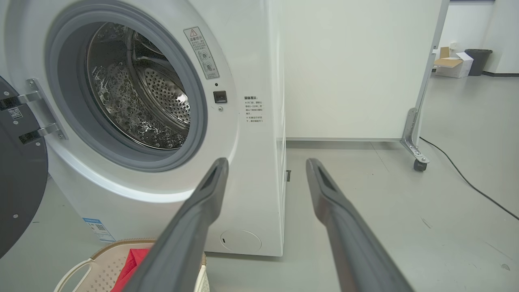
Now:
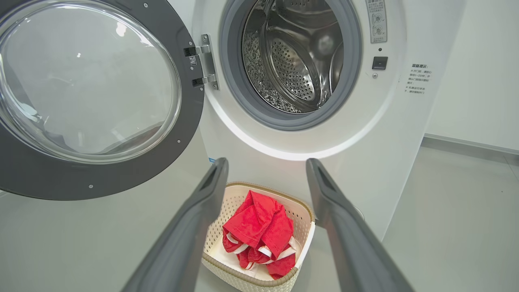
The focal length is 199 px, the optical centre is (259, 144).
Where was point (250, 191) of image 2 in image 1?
[131, 250]
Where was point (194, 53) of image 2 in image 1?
[17, 104]
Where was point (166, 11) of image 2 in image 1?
out of view
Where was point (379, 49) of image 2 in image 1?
[216, 84]
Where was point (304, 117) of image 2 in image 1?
[173, 155]
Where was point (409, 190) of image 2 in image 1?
[303, 193]
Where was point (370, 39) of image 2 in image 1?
[205, 75]
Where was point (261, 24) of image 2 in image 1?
[123, 56]
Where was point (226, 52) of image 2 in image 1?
[63, 96]
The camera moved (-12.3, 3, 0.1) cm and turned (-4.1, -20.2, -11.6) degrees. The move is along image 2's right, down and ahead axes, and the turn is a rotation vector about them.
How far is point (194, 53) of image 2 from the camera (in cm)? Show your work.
In image 1: (17, 104)
Lens distortion: too large to triangulate
Estimated depth ~ 43.6 cm
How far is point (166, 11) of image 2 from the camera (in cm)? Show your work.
In image 1: out of view, so can't triangulate
Estimated depth ~ 37.3 cm
